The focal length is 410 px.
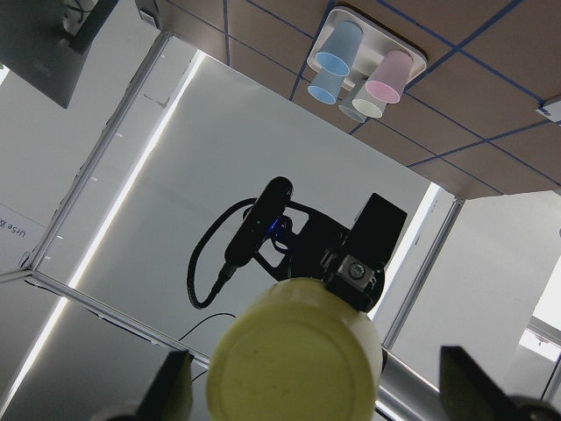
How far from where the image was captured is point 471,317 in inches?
104.05

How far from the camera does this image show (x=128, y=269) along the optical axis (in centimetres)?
246.1

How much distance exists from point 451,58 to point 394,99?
12.8 centimetres

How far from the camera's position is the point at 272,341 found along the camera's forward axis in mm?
146

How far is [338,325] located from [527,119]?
0.856 metres

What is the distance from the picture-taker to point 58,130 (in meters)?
2.462

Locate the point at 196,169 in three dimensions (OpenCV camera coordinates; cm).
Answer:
(-52.4, -25.0, 249.7)

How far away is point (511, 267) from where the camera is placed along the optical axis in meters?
2.663

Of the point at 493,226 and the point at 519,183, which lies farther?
the point at 493,226

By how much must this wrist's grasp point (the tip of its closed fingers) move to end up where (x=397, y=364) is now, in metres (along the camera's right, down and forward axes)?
(0.150, 0.159, 0.414)

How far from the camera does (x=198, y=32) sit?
1.244 meters

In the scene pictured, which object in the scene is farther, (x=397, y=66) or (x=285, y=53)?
(x=285, y=53)

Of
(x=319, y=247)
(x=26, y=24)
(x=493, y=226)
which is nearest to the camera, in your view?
(x=319, y=247)

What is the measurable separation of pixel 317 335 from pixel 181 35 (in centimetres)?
139.5

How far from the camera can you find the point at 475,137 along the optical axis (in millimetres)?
998

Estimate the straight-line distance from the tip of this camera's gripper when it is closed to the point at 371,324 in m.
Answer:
0.041

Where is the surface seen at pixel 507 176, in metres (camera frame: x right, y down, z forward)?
(0.616, -0.093, 1.116)

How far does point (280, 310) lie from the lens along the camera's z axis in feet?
0.486

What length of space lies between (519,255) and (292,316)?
297.0cm

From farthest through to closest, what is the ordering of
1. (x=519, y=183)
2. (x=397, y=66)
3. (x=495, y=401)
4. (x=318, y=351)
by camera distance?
(x=519, y=183) → (x=397, y=66) → (x=318, y=351) → (x=495, y=401)

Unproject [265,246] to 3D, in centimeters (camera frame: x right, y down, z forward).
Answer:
(-1.6, 3.3, 37.8)

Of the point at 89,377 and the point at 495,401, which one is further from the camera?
the point at 89,377

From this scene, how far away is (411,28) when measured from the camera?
0.738m

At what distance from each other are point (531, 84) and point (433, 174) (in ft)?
2.217

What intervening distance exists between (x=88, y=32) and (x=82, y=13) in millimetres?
75

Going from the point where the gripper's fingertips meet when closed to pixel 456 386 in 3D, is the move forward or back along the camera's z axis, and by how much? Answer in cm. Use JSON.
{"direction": "back", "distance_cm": 2.9}

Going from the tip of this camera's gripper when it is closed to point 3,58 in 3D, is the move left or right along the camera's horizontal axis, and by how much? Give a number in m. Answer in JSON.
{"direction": "left", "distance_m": 0.660}
